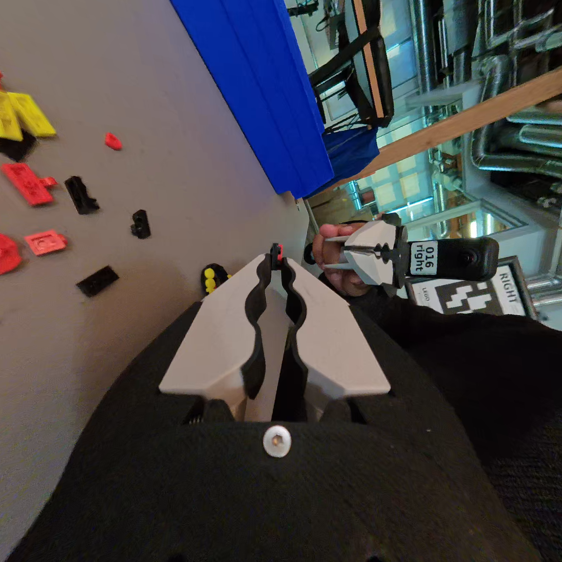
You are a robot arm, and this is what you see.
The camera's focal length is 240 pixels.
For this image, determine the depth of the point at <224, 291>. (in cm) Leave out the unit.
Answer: 10.2
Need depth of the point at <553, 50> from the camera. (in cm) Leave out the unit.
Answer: 243.2
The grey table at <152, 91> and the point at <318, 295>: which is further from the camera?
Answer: grey table at <152, 91>
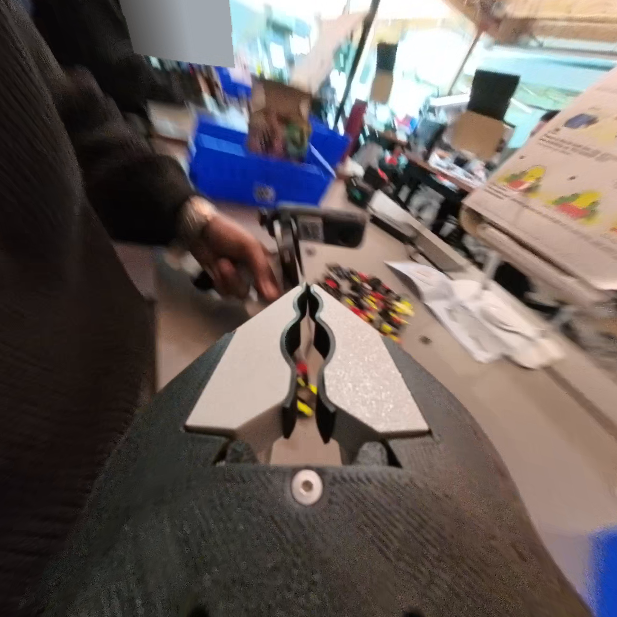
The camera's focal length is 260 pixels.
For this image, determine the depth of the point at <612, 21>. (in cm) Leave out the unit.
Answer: 402.7
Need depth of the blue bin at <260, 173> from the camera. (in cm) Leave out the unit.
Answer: 51.8
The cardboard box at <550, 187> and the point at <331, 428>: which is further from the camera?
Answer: cardboard box at <550, 187>
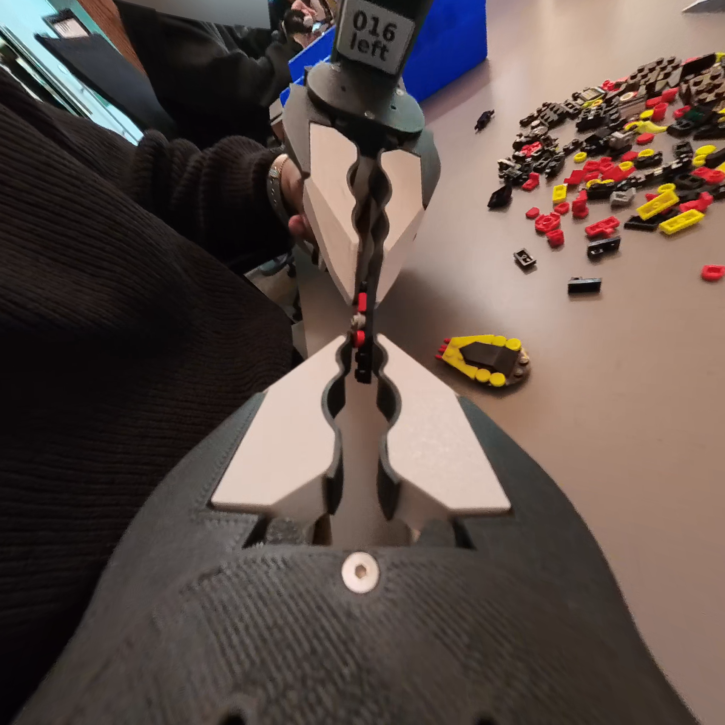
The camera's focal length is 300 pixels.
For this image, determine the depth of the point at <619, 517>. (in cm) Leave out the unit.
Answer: 12.6
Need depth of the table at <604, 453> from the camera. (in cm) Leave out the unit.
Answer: 13.9
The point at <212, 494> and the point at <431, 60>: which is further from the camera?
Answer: point at <431, 60>
